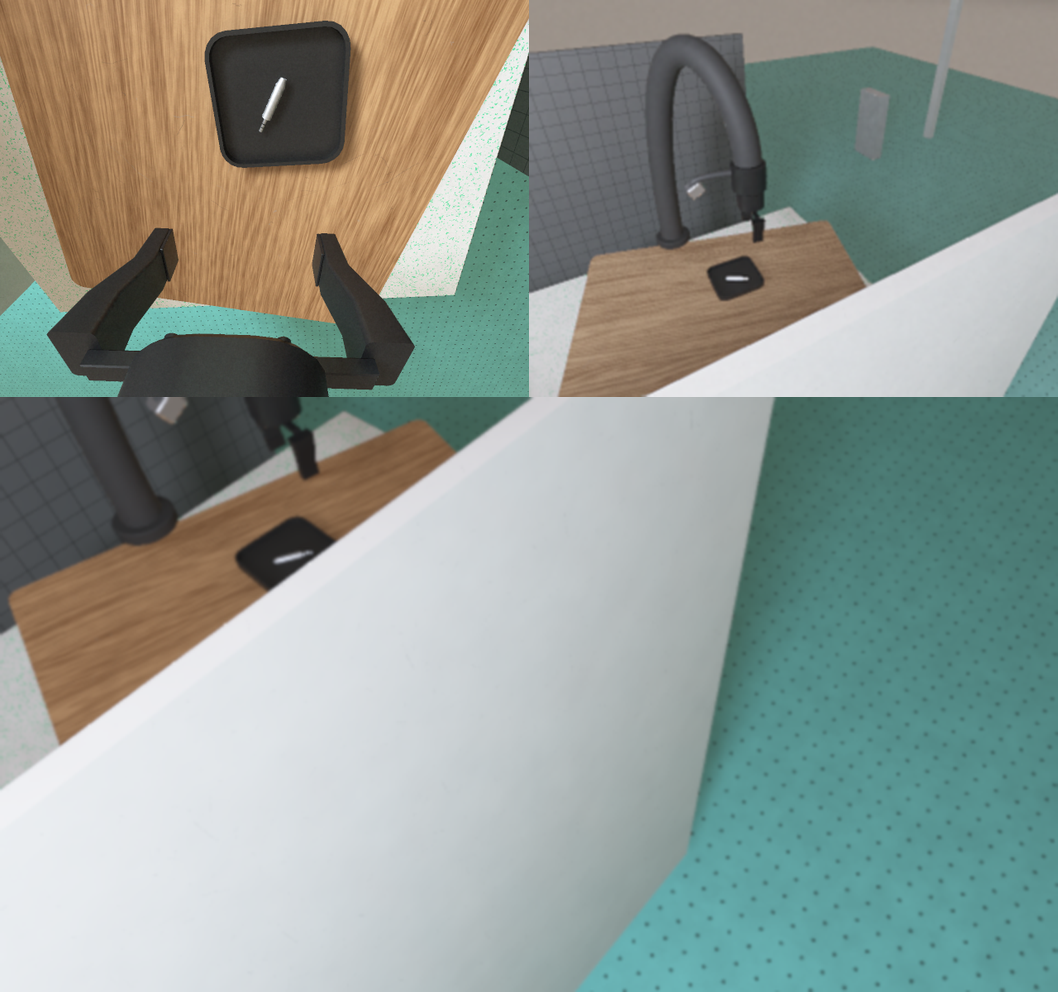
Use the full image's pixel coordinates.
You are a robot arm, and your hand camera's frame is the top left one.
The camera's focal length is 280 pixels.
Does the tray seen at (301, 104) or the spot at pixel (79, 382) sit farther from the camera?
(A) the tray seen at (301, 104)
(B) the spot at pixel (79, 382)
(B)
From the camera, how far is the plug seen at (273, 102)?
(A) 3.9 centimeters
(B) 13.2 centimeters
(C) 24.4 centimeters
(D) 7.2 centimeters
(C)
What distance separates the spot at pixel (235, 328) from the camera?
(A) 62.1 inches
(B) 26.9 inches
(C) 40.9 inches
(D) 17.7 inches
(A)
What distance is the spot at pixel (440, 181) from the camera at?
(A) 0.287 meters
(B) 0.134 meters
(A)
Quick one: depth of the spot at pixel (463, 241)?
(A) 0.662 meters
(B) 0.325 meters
(B)
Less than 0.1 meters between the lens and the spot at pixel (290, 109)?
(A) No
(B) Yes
(A)
